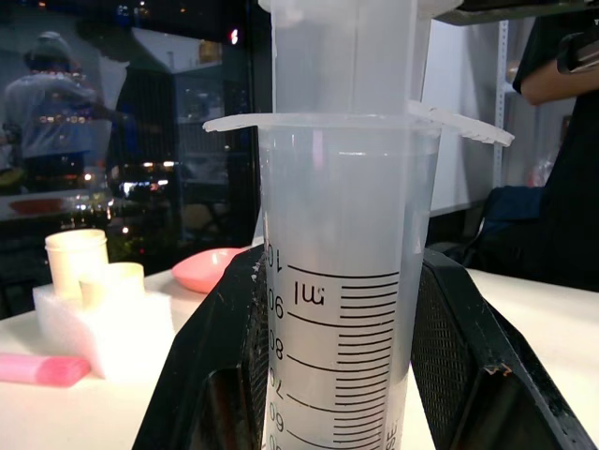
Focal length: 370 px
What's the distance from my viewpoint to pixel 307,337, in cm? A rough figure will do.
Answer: 7
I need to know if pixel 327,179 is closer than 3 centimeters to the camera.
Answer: no
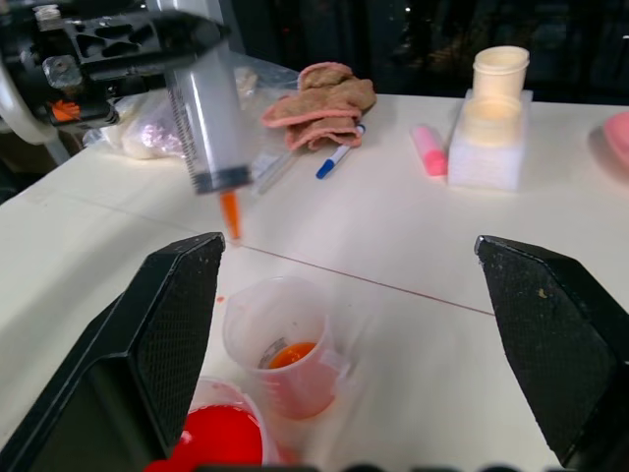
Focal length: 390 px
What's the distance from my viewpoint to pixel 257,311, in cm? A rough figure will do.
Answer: 31
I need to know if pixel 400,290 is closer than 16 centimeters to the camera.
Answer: no
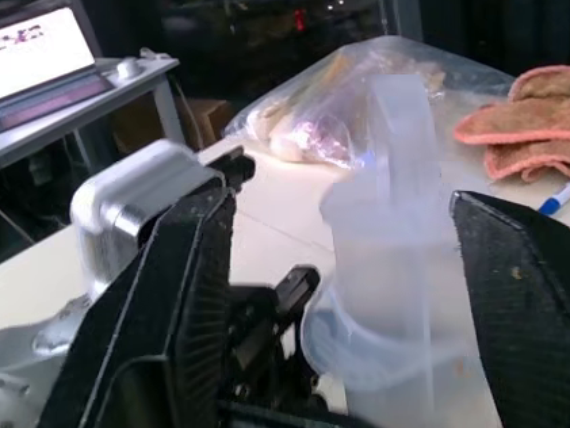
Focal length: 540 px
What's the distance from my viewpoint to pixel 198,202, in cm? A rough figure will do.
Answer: 9
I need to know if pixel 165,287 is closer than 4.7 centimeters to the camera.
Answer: no
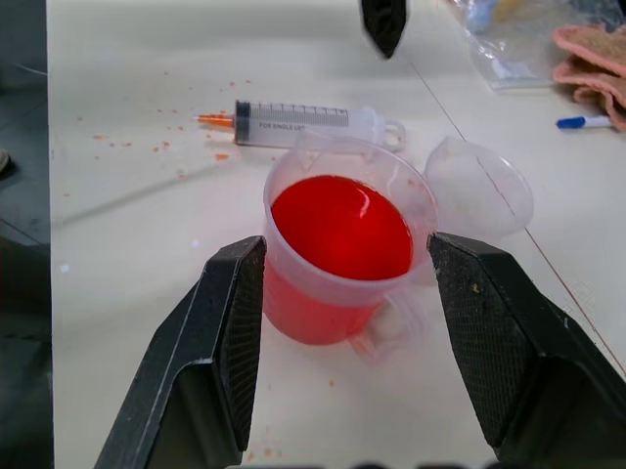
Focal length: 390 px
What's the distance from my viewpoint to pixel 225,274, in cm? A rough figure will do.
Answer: 7
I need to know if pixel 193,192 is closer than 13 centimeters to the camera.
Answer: no
